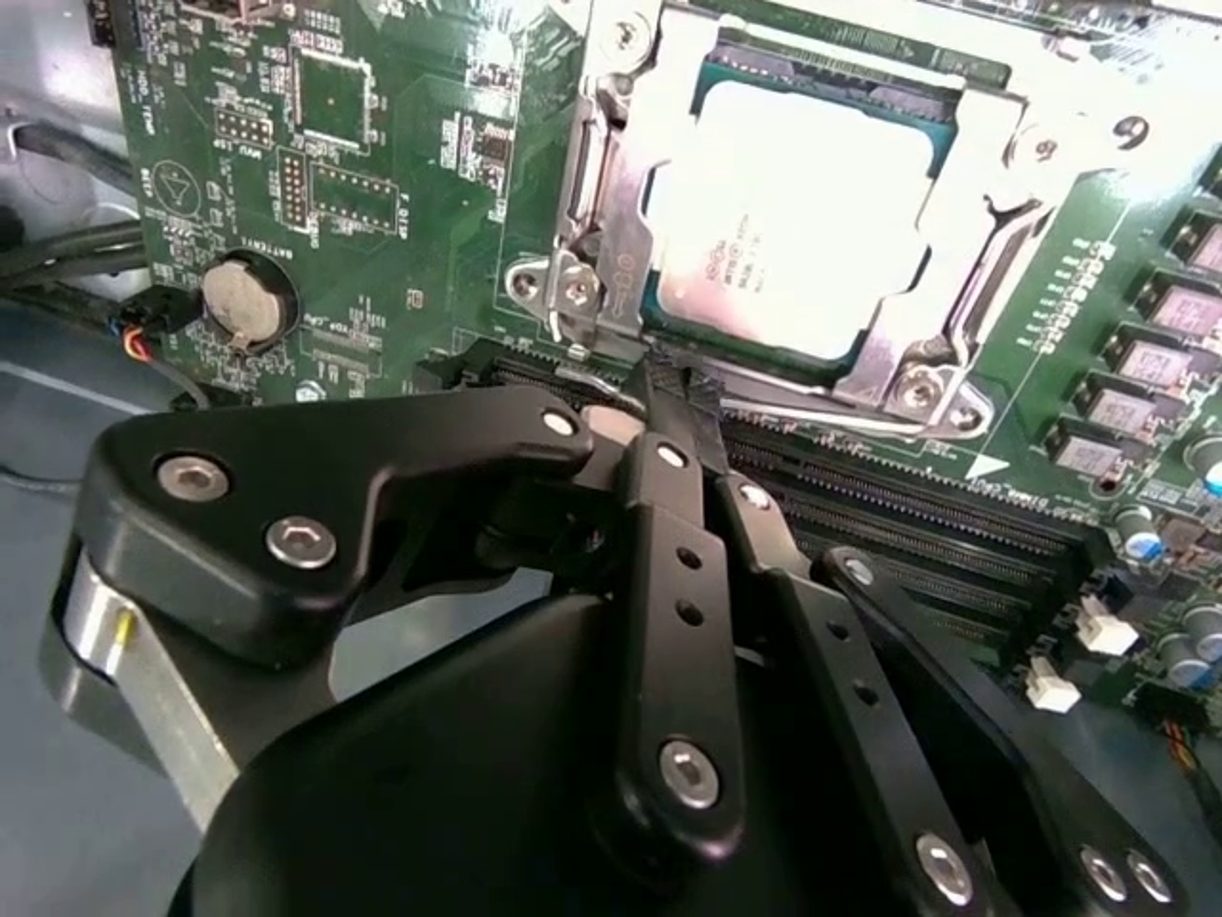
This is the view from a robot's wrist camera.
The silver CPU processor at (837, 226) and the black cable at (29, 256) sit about 21 cm from each other.
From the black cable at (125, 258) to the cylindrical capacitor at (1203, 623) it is 27 cm.
